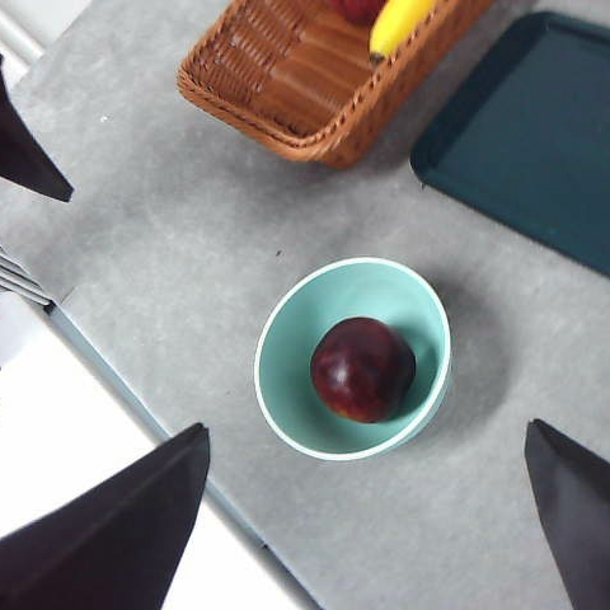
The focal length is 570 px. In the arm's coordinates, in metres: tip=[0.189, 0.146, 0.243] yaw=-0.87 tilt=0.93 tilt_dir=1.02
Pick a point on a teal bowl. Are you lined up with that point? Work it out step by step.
Teal bowl: at (378, 289)
Going straight down, the gripper lands at: (527, 545)
Error right in the image ≈ -0.063 m
Error up in the image ≈ 0.141 m
Image right, in the arm's axes = (cos(yaw), sin(yaw)) = (cos(-0.87), sin(-0.87)) = (0.645, -0.764)
Image up, in the arm's axes = (-sin(yaw), cos(yaw)) = (0.764, 0.645)
Move = error right × image right + error up × image up = -0.063 × (0.645, -0.764) + 0.141 × (0.764, 0.645) = (0.067, 0.139) m
Goal = tip + move = (0.189, 0.146) + (0.067, 0.139) = (0.256, 0.285) m
Distance to move = √(0.067² + 0.139²) = 0.154 m
Lined up (within 0.02 m)? 0.154 ≥ 0.02, so no
